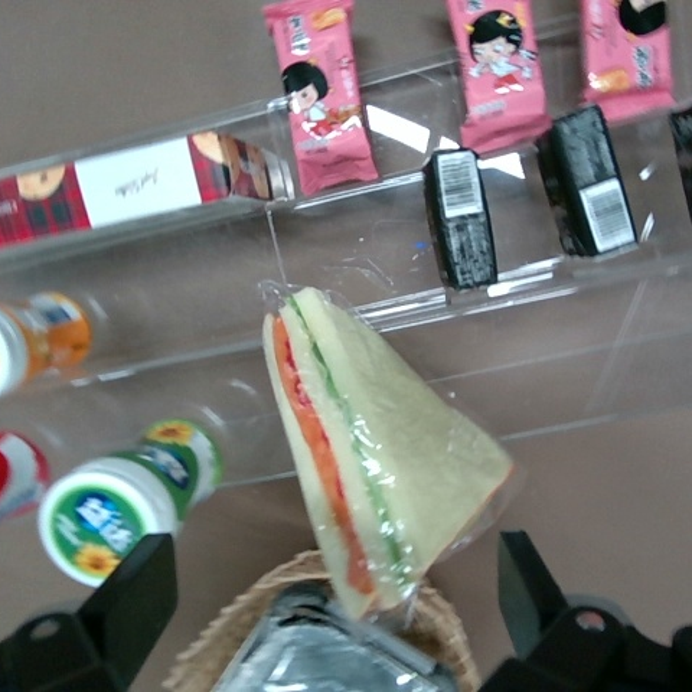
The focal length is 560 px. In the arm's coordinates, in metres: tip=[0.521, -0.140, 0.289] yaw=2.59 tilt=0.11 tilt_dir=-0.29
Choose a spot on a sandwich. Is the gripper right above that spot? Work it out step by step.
Sandwich: at (397, 472)
Spot straight below the gripper: (373, 447)
Offset right in the image ~ 0.010 m
Offset up in the image ~ -0.008 m
Image right, in the arm's axes = (cos(yaw), sin(yaw)) = (cos(2.59), sin(2.59)) = (-0.852, 0.524)
Image up, in the arm's axes = (-sin(yaw), cos(yaw)) = (-0.524, -0.852)
Move = offset right * image right + offset up * image up = 0.010 * (-0.852, 0.524) + (-0.008) * (-0.524, -0.852) = (-0.004, 0.012) m
New position = tip + move = (0.521, -0.140) + (-0.004, 0.012) = (0.517, -0.128) m
Distance to move = sqrt((-0.004)**2 + 0.012**2) = 0.013 m
Lined up (within 0.02 m)? 0.013 < 0.02, so yes
